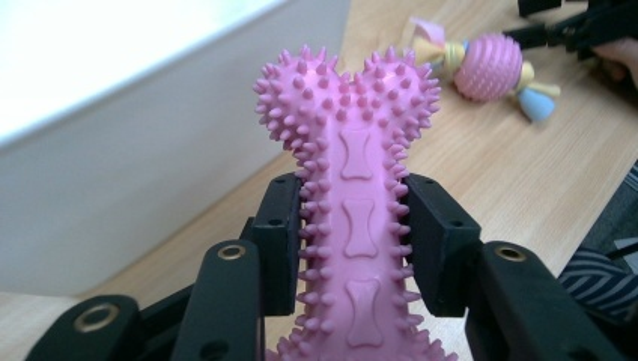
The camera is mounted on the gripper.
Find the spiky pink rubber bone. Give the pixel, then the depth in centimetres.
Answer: (354,218), 8.2 centimetres
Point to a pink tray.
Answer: not in this picture
